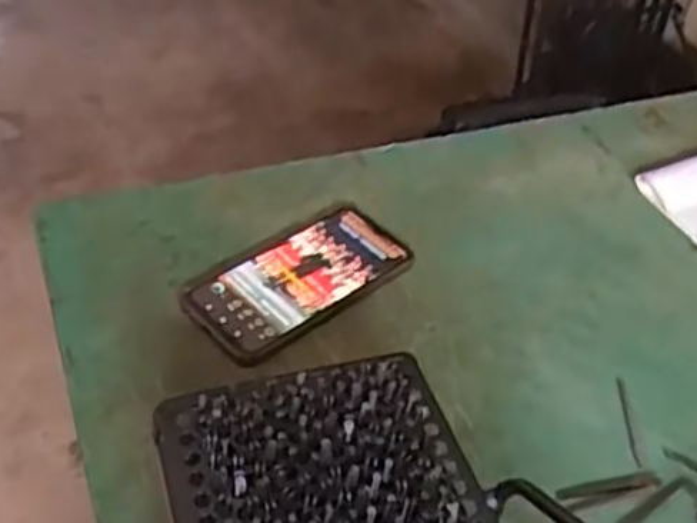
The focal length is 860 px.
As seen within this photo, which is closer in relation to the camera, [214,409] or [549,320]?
[214,409]

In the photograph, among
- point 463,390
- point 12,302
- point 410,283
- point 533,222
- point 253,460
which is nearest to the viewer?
point 253,460

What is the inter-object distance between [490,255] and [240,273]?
188 millimetres

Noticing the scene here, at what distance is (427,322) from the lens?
59.5 centimetres

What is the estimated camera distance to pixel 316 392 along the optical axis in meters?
0.446

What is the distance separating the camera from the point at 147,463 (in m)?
0.480

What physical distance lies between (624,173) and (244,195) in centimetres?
33.5

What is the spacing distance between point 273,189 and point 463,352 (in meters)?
0.203

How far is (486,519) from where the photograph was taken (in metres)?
0.420

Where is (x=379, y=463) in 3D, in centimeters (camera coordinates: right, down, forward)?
(1.5, 9.8, 41.7)

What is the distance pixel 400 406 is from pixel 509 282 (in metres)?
0.211

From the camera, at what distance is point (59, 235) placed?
0.630 m

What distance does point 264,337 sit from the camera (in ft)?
1.846

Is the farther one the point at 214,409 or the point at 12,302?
the point at 12,302

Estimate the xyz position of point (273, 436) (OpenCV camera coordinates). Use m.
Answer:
(-0.037, 0.086, 0.422)

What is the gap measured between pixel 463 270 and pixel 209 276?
183 millimetres

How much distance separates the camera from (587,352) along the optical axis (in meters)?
0.598

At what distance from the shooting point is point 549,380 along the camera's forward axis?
57.5 cm

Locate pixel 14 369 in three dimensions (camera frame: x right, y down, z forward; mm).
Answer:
(-504, 163, 1285)

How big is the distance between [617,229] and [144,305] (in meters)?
0.374

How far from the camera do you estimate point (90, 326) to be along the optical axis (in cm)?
56.3

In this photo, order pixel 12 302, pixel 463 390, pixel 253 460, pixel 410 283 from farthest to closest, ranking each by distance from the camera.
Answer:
pixel 12 302 > pixel 410 283 > pixel 463 390 > pixel 253 460
